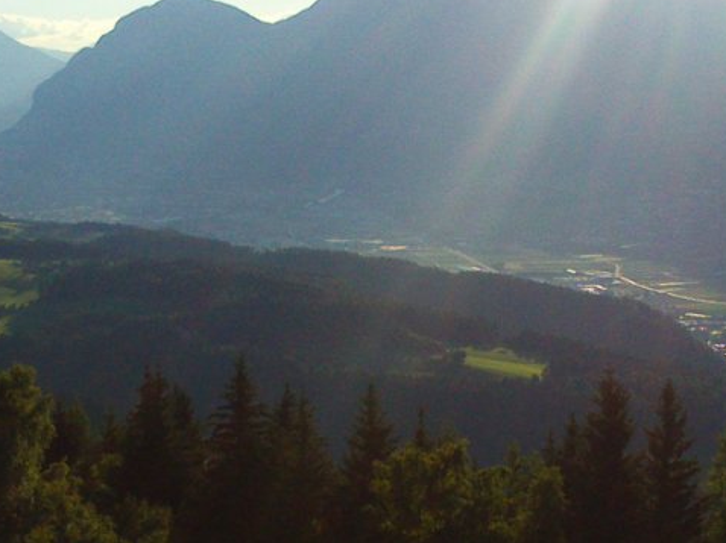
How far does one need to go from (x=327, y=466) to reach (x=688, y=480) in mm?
15699

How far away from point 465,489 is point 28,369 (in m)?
18.3

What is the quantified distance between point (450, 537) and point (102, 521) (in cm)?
1377

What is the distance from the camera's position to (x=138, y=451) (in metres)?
49.6

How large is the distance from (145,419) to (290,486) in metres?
9.51

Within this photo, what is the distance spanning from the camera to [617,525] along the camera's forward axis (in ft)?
127

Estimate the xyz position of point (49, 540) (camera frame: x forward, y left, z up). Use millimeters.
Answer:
(33609, 10734, -9241)

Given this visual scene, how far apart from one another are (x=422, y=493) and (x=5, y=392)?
17339 millimetres

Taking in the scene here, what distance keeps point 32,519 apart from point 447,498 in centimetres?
1692

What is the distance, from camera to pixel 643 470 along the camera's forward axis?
3982cm

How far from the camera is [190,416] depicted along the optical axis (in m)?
52.3

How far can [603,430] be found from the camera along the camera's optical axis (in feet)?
132

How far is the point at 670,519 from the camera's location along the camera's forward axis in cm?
3856

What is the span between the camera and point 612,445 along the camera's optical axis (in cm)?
3987

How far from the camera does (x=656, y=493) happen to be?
129 ft

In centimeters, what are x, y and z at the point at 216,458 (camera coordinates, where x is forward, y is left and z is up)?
(4843, 710, -911)

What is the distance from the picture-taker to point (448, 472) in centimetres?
4315

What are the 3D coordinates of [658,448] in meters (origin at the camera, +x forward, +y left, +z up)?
(39.69, -11.23, -6.85)
